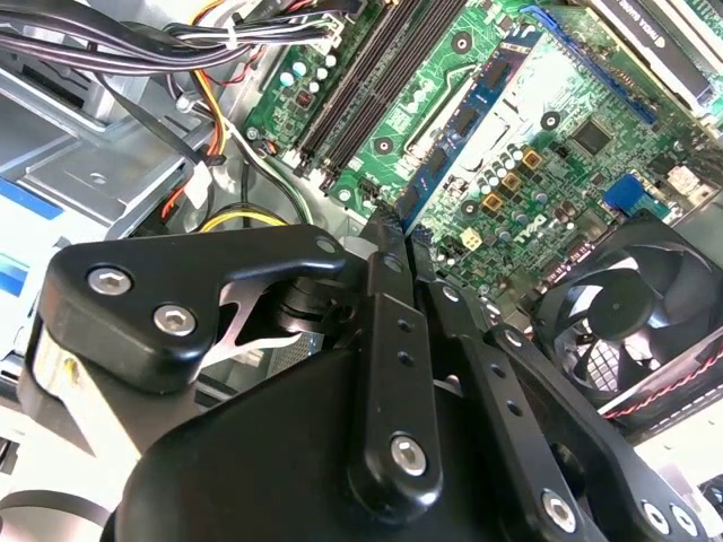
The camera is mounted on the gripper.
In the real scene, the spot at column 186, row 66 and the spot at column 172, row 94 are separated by 43 millimeters, point to point.
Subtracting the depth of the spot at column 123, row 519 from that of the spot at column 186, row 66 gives 157 millimeters.
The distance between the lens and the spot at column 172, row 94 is 244 millimeters.
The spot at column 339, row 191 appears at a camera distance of 309 millimeters.
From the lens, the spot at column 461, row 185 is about 300 millimeters away.
